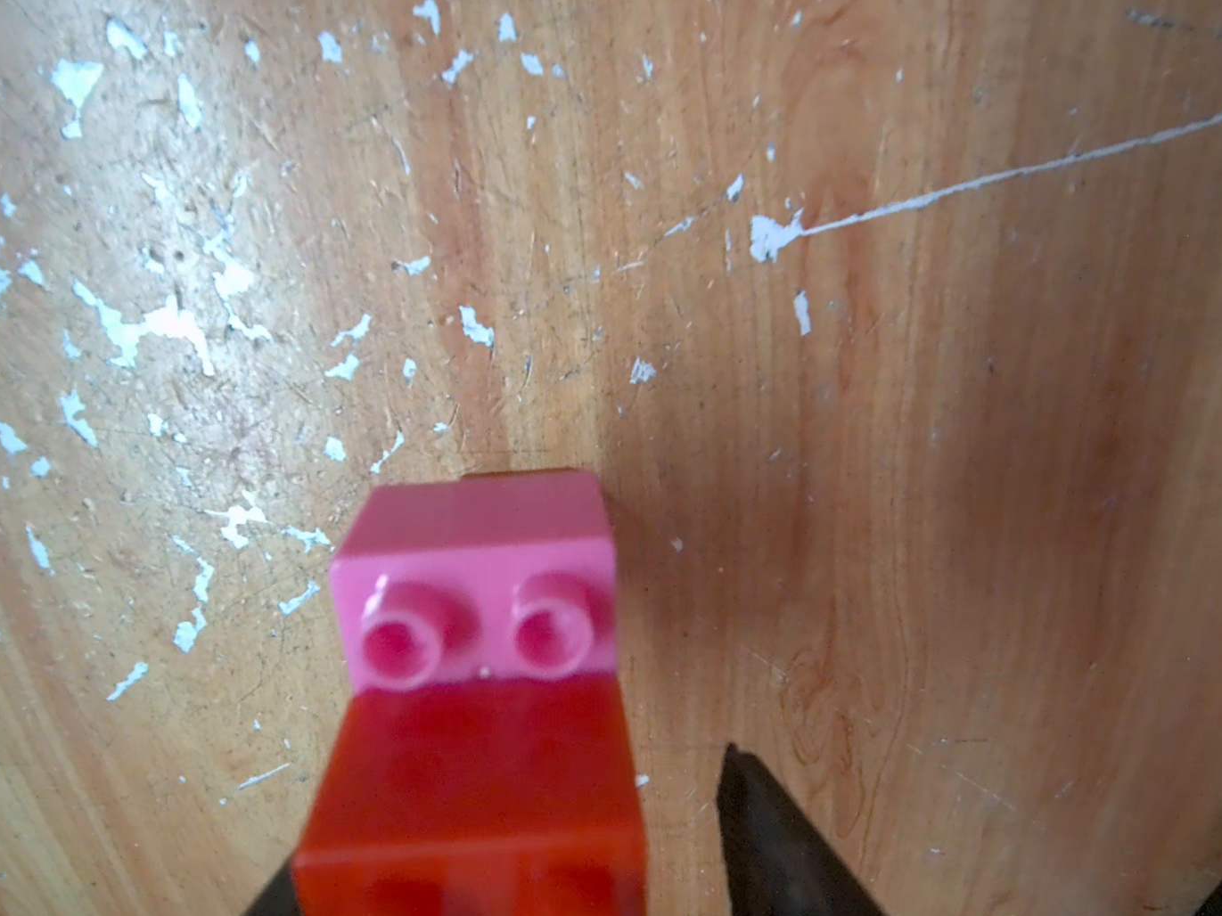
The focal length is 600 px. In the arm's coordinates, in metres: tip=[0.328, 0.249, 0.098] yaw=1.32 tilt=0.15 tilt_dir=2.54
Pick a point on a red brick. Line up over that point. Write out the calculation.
Red brick: at (471, 789)
Spot straight below the gripper: (548, 539)
Gap right in the picture ≈ -0.011 m
Gap up in the picture ≈ 0.030 m (measured in the arm's xy plane; from this camera angle, the point appears below the landing spot)
Picture right, in the arm's axes = (cos(yaw), sin(yaw)) = (cos(1.32), sin(1.32)) = (0.248, 0.969)
Picture up, in the arm's axes = (-sin(yaw), cos(yaw)) = (-0.969, 0.248)
Move = gap right × picture right + gap up × picture up = -0.011 × (0.248, 0.969) + 0.030 × (-0.969, 0.248) = (-0.032, -0.003) m
Target = tip + move = (0.328, 0.249) + (-0.032, -0.003) = (0.296, 0.246) m
Length of the move = √((-0.032)² + (-0.003)²) = 0.032 m
Lined up before moving (within 0.02 m)? 0.032 ≥ 0.02, so no
